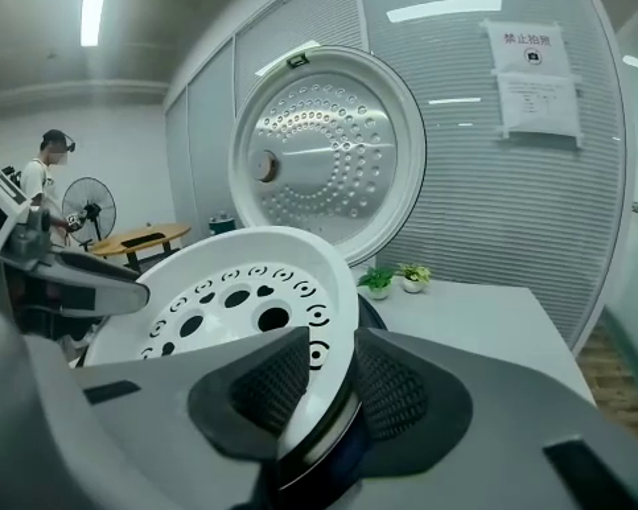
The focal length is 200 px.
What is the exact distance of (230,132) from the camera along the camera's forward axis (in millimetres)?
1320

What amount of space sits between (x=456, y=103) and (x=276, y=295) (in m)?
0.88

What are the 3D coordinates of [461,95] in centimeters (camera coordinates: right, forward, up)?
(53.3, 49.5, 57.7)

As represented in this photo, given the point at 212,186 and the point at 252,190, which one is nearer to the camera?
the point at 252,190

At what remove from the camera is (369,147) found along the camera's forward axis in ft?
0.59

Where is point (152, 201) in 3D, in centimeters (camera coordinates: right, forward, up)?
(-250.3, 241.7, 73.0)

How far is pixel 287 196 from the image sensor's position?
24.8cm

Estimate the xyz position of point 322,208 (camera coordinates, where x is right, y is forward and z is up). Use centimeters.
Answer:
(0.4, 22.7, 5.5)

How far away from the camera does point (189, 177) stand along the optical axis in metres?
2.01

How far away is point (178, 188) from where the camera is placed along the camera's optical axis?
231.2 cm

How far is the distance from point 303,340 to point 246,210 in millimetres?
233

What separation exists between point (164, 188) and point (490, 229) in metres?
3.67

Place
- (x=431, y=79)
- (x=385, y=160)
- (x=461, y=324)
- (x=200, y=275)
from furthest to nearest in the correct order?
(x=431, y=79), (x=461, y=324), (x=200, y=275), (x=385, y=160)

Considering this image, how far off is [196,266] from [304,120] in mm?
212

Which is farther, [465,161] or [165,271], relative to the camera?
[465,161]

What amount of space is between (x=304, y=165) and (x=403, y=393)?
0.23 m

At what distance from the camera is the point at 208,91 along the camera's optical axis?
1352 mm

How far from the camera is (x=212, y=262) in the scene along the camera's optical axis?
21.5 cm

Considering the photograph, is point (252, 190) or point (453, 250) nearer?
point (252, 190)

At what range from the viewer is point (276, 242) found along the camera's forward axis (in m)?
0.19

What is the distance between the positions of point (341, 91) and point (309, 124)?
0.172ft

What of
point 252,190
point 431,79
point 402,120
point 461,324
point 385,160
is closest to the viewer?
point 402,120

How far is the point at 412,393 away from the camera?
6.6 cm
